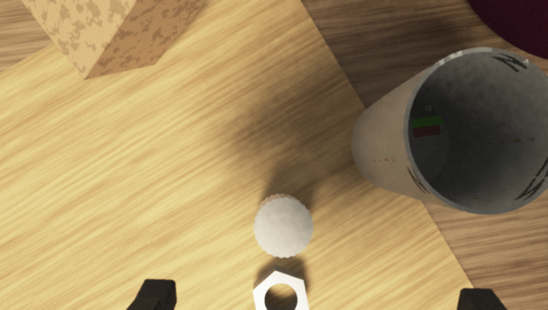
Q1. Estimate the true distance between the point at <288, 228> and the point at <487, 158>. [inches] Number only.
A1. 3

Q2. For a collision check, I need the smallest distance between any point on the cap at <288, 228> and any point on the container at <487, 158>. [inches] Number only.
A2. 1

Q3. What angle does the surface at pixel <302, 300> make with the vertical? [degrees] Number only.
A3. 90

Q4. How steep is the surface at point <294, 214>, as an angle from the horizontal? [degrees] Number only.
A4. 0

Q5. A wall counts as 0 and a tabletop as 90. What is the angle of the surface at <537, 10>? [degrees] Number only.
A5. 0

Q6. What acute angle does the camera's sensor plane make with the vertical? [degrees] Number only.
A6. 88

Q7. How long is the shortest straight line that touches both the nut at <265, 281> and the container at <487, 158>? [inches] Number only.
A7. 2

